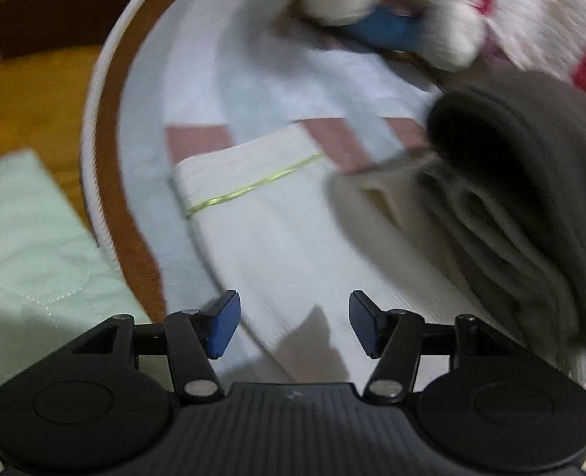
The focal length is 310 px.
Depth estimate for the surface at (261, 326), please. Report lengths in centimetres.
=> About 17.1cm.
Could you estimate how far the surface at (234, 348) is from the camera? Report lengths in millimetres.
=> About 158mm.
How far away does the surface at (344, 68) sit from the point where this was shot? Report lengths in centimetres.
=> About 35.8cm.
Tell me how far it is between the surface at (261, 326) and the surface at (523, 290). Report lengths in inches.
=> About 7.1in.
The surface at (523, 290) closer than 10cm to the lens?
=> No.
